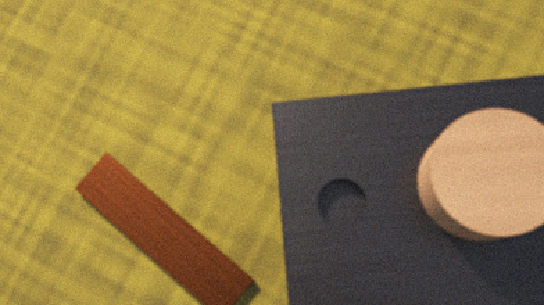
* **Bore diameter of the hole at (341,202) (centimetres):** 1.2
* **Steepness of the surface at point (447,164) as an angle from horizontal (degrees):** 0
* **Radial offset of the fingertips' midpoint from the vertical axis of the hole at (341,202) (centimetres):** 4.6
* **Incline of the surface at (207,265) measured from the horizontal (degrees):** 0
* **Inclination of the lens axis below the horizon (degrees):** 77
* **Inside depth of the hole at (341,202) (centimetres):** 0.4
